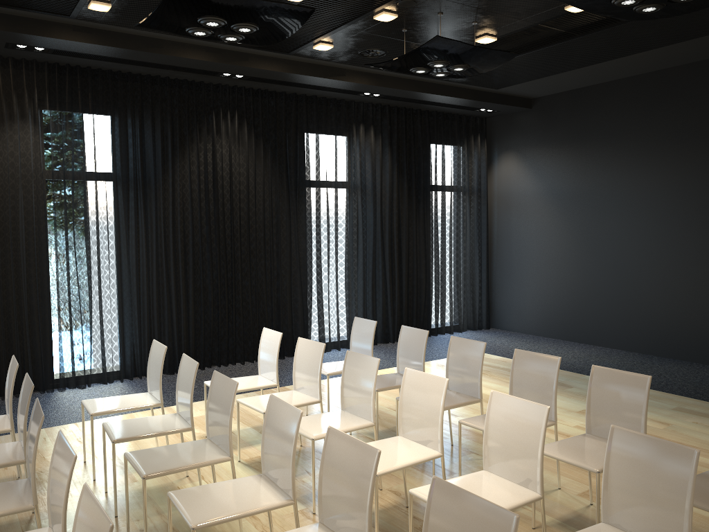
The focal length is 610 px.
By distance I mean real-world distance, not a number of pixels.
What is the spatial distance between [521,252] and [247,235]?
4.52 meters

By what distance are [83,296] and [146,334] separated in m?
0.80

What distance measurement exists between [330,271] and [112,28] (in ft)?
13.3

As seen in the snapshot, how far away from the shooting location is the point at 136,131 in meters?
6.95

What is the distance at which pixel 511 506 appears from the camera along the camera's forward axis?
108 inches

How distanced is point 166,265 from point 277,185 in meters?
1.74

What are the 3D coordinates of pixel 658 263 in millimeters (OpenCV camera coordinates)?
(3920, -31, 7928)

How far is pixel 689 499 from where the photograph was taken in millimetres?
2290

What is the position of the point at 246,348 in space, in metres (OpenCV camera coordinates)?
(-1.37, 1.05, 7.83)

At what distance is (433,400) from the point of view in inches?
137

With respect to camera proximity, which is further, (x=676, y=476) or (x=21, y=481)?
(x=21, y=481)

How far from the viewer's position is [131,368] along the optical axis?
6930mm

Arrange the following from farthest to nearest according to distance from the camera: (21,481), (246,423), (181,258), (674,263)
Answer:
1. (674,263)
2. (181,258)
3. (246,423)
4. (21,481)

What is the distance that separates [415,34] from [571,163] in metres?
3.81

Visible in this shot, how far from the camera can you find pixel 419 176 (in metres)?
9.24

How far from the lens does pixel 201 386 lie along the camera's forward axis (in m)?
6.77

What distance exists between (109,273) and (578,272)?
633 cm

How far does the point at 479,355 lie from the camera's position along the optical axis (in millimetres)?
4503

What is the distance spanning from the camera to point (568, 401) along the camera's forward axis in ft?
19.7

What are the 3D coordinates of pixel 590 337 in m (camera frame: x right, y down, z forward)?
(3.39, 1.02, 8.80)

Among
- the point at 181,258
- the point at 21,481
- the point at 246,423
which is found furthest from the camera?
the point at 181,258

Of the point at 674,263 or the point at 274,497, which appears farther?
the point at 674,263

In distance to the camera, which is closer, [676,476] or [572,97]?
[676,476]
